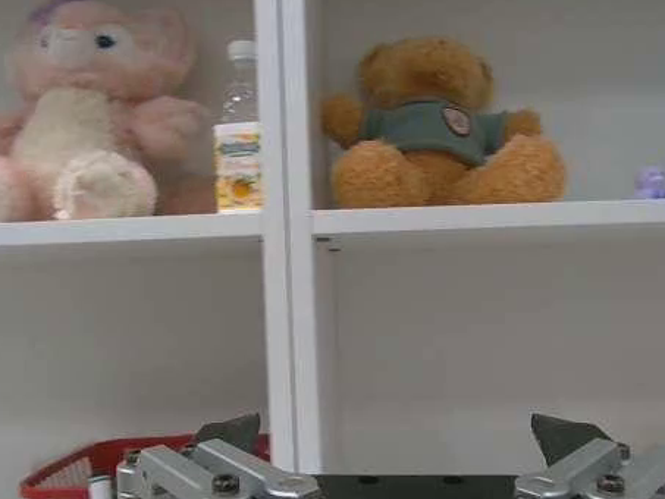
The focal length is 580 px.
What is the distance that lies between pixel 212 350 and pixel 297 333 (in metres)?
0.274

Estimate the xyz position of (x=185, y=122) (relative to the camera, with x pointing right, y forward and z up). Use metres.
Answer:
(-0.144, 0.589, 0.124)

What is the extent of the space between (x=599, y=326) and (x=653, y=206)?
0.864 ft

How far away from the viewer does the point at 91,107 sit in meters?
0.592

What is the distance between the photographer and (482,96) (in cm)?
65.2

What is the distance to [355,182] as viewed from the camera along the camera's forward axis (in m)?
0.464

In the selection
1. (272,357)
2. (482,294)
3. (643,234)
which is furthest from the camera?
(482,294)

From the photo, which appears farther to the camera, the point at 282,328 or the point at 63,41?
the point at 63,41

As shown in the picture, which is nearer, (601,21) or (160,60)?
(160,60)

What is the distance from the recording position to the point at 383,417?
2.200 ft

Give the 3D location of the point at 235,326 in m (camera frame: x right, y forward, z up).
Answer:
(-0.115, 0.689, -0.093)

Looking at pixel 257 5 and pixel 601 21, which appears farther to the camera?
pixel 601 21

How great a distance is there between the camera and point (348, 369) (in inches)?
26.64

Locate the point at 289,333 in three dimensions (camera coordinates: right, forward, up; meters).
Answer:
(-0.033, 0.449, -0.067)

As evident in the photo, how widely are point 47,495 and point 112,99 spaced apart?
385mm

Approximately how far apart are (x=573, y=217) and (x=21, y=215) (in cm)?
47.5

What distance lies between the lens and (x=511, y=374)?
661 millimetres

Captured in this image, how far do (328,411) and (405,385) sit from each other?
0.572 ft

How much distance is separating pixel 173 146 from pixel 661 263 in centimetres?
56.0

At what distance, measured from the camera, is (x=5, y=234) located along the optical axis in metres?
0.467

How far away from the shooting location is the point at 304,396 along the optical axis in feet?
1.454

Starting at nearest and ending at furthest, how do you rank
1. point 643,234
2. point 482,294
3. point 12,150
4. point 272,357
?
1. point 272,357
2. point 643,234
3. point 12,150
4. point 482,294

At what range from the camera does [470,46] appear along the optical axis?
2.265ft
